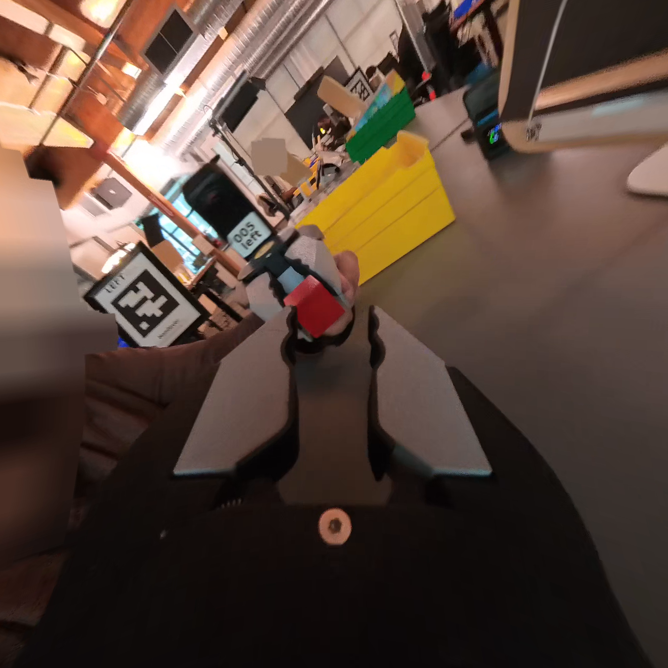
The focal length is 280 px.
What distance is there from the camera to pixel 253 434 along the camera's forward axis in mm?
70

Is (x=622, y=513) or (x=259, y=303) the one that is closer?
(x=622, y=513)

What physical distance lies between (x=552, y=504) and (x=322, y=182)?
5.529 ft

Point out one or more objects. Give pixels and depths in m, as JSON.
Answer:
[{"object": "yellow bin", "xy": [383, 213], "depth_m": 0.359}, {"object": "cube", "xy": [314, 311], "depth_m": 0.165}]

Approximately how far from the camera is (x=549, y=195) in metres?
0.282

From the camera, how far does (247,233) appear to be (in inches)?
10.81

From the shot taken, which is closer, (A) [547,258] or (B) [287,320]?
(B) [287,320]

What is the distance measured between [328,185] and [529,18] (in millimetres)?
1395

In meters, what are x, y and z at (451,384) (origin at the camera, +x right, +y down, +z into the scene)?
(0.036, 0.015, 0.086)

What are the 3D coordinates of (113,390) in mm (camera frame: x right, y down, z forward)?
(-318, 82, 405)

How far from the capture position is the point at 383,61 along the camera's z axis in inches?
136.92

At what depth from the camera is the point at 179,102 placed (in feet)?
16.149

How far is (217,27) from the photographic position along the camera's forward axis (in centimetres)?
345.1

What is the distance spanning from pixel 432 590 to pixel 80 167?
20.601ft

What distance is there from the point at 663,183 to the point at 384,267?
0.267m

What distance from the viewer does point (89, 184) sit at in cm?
446.9

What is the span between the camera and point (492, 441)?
6.9 centimetres

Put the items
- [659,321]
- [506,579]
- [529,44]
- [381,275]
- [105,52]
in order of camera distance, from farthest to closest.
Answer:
[105,52] > [381,275] > [529,44] > [659,321] > [506,579]
